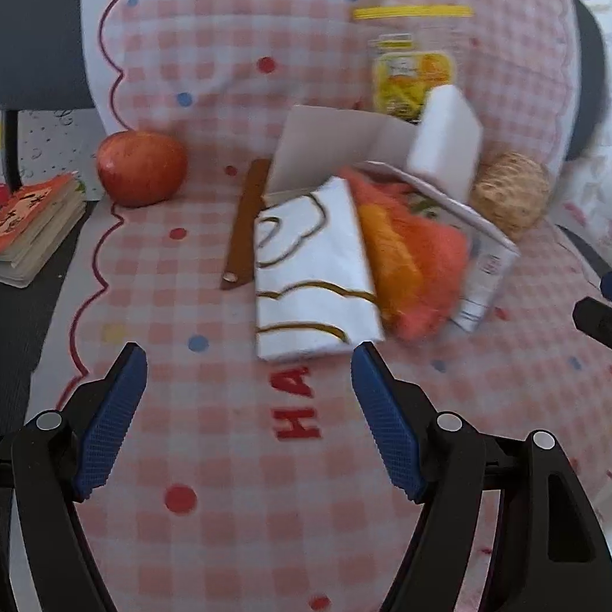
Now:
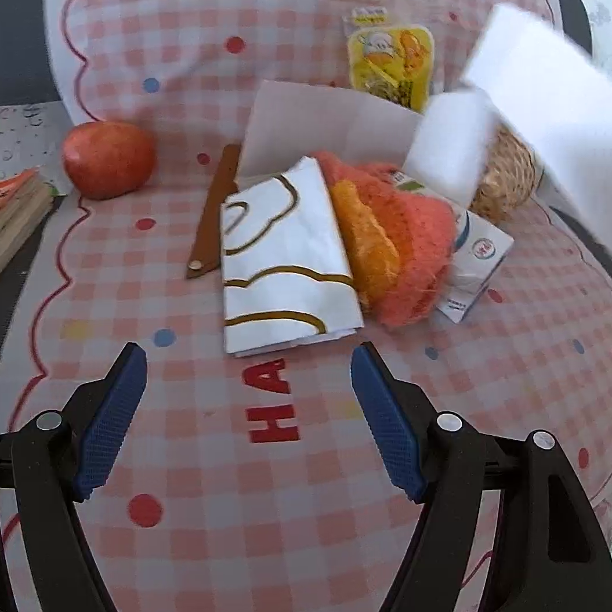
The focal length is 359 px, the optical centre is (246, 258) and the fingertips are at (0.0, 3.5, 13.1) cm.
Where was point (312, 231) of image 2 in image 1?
[339, 249]
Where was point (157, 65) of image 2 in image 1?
[191, 80]
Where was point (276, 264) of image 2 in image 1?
[306, 278]
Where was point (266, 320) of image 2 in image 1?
[295, 330]
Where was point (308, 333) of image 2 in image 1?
[332, 343]
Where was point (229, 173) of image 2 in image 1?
[258, 187]
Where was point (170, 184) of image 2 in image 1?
[201, 195]
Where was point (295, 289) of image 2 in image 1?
[322, 303]
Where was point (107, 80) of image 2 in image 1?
[142, 92]
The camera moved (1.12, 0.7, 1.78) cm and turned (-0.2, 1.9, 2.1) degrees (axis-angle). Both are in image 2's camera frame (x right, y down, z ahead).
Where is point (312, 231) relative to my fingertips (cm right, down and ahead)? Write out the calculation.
Match in image 1: (339, 249)
Lens distortion: small
Corrected for the turn = (339, 249) rotated by (0.2, -1.9, -2.1) degrees = (326, 245)
Disparity in x = 326 − 312 = 14 px
Pixels from centre = 326 − 246 = 80 px
Depth = (focal length × move right − pixels from centre × move ahead) / disparity = (359 × 1.12 − 80 × 1.78) / 14 = (402.08 − 142.4) / 14 = 259.68 / 14 = 18.5 cm
Right of the camera = (x − centre x) × depth / focal length = (312 − 246) × 18.5 / 359 = 3.4 cm
Down from the camera = (y − centre y) × depth / focal length = (231 − 258) × 18.5 / 359 = -1.4 cm
Offset = (right, down, depth) − fingertips = (3.4, -1.4, 18.5) − (0.0, 3.5, 13.1) = (3.4, -4.9, 5.4) cm
If I closed now, would that point be between the fingertips? no
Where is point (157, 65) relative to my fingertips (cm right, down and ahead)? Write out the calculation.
Match in image 1: (191, 80)
Lens distortion: too large to triangulate
Estimated depth ≈ 25.3 cm
Right of the camera ≈ -7.2 cm
Down from the camera ≈ -15.6 cm
Offset = (right, down, depth) − fingertips = (-7.2, -15.6, 25.3) − (0.0, 3.5, 13.1) = (-7.2, -19.1, 12.2) cm
If I closed now, would that point be between the fingertips? no
